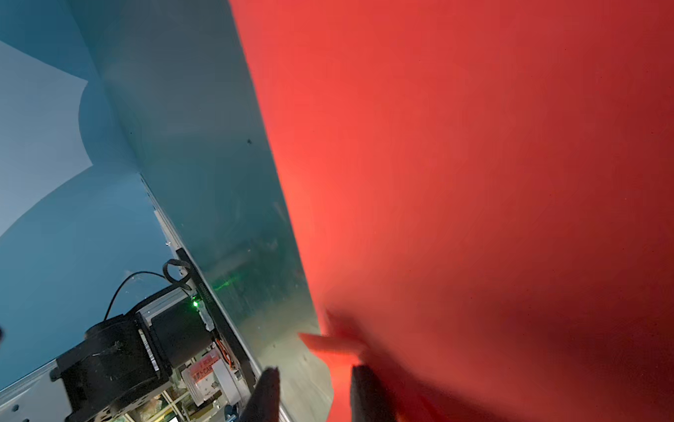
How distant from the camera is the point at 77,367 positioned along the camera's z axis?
12.38 inches

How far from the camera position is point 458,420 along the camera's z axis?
7.0 cm

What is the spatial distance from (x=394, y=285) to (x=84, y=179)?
633 millimetres

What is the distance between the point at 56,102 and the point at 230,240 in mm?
478

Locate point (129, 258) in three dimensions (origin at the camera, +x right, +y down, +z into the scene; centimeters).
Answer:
(-41.8, 8.8, 64.5)

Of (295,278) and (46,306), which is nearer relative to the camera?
(295,278)

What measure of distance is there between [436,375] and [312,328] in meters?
0.060

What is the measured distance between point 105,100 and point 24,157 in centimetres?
13.9

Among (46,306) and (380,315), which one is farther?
(46,306)

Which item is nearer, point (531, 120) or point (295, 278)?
point (531, 120)

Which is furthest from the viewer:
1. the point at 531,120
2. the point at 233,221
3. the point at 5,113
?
the point at 5,113

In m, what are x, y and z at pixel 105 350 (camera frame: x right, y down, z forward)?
(-0.240, 0.134, 0.333)

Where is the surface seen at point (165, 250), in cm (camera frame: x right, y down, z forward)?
(-36.7, 7.7, 68.7)

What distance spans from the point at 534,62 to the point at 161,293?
45.7cm

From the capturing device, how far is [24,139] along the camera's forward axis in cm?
44.9

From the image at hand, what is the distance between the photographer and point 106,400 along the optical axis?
31.0cm

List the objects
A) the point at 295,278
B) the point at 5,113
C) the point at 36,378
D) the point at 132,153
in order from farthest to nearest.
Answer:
the point at 132,153 > the point at 5,113 > the point at 36,378 > the point at 295,278

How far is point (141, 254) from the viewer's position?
2.153 feet

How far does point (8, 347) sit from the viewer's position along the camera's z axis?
1.865ft

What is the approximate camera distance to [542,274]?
4.1cm

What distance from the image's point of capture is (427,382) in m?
0.073

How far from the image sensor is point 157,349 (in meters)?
0.362

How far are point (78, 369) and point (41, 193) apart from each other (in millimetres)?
329
